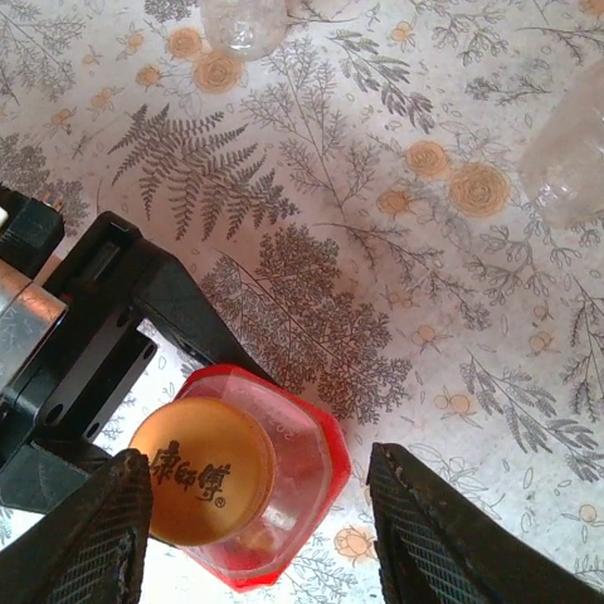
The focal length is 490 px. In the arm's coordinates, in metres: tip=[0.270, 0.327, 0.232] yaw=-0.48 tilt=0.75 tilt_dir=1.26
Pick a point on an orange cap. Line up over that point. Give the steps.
Orange cap: at (203, 472)
Going straight down, the gripper lands at: (261, 470)
Offset right in the image ≈ -0.011 m
Offset up in the image ≈ 0.000 m
Image right, in the arm's axes = (cos(yaw), sin(yaw)) = (cos(-0.48), sin(-0.48)) = (0.887, -0.462)
Image up, in the arm's axes = (-sin(yaw), cos(yaw)) = (0.462, 0.887)
Move = offset right · image right + offset up · image up = -0.011 · (0.887, -0.462) + 0.000 · (0.462, 0.887) = (-0.010, 0.005) m
New position = tip + move = (0.270, 0.327) + (-0.010, 0.005) = (0.260, 0.332) m
Length of the move = √((-0.010)² + 0.005²) = 0.011 m
Lined up before the move (within 0.02 m)? 0.011 < 0.02, so yes
